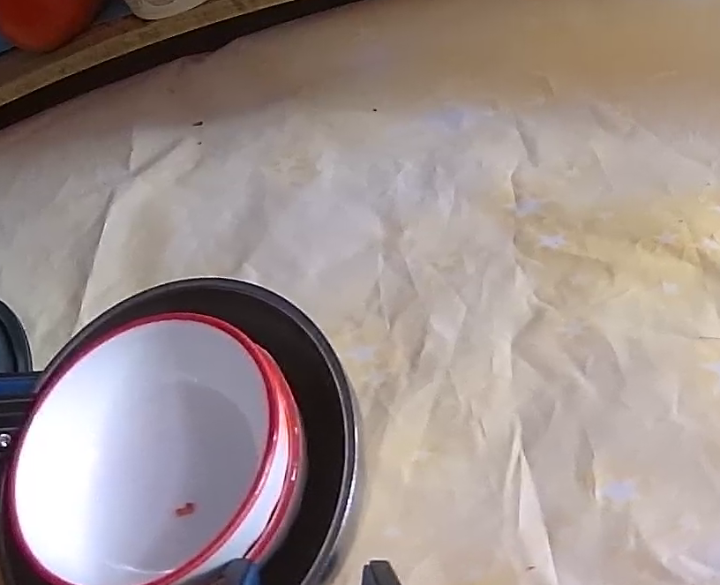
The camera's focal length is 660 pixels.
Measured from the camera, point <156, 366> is 17.6cm away.
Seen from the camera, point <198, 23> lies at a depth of 30.5cm.
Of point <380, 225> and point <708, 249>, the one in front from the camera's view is point <708, 249>.
